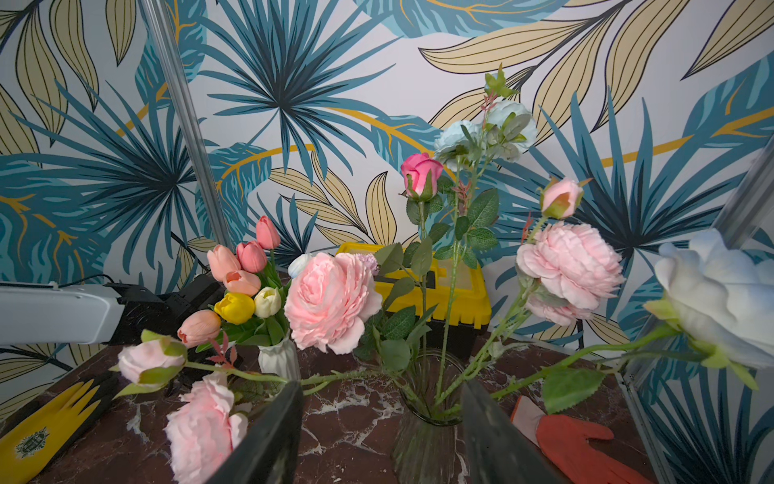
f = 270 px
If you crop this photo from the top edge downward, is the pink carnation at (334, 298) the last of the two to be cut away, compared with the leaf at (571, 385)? no
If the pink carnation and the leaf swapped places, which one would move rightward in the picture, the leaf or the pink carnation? the pink carnation
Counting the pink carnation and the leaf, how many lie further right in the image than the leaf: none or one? none
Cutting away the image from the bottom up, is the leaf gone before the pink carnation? yes
